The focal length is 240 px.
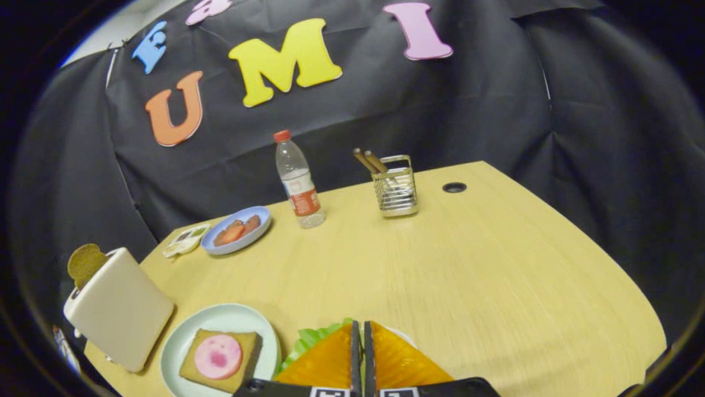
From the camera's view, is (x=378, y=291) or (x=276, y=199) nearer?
(x=378, y=291)

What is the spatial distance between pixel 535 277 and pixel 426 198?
13.15 inches

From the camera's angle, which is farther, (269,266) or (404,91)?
(404,91)

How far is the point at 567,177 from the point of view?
0.612 m

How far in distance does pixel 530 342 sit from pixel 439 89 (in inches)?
32.64

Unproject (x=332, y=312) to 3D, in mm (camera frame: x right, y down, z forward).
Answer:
(-29, 171, 283)

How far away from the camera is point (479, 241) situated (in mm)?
343

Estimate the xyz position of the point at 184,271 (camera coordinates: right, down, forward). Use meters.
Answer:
(-0.427, 0.195, 0.463)

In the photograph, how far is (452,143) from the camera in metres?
0.789

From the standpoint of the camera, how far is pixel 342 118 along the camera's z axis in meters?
0.768

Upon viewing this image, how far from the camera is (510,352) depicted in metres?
0.152

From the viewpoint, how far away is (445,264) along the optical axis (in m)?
0.318

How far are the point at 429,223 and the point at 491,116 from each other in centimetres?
61.1

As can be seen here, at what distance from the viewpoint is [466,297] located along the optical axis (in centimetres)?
24.9

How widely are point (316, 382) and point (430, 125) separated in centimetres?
84.2

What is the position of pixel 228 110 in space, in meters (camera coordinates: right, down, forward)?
(-0.459, -0.380, 0.747)

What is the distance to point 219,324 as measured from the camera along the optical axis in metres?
0.270

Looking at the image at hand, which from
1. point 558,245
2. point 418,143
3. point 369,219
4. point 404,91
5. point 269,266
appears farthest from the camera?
point 418,143

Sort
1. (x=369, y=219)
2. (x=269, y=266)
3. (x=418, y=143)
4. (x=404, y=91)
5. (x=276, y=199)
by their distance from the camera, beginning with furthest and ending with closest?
1. (x=276, y=199)
2. (x=418, y=143)
3. (x=404, y=91)
4. (x=369, y=219)
5. (x=269, y=266)

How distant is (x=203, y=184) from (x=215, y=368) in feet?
2.795

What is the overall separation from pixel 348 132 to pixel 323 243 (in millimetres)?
483

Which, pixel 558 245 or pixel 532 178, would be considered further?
pixel 532 178

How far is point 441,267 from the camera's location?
315 mm
